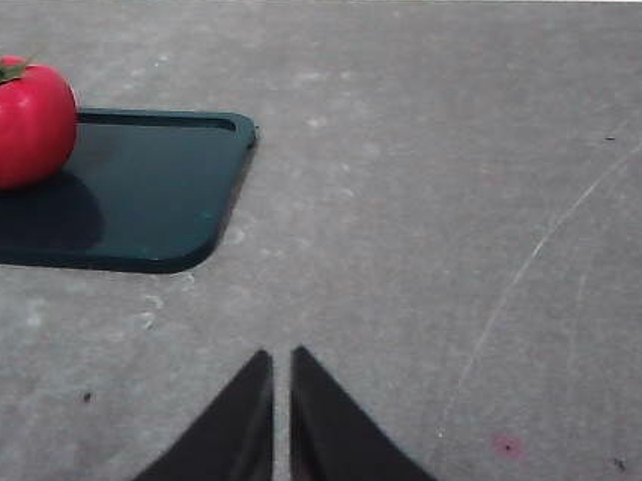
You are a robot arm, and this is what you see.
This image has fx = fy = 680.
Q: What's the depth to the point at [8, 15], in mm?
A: 645 mm
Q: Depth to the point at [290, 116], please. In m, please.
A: 0.469 m
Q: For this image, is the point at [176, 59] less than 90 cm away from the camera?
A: yes
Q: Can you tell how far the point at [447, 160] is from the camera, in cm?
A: 42.0 cm
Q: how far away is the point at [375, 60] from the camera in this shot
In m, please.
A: 0.553 m
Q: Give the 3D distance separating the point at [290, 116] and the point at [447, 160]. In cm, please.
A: 11.6 cm
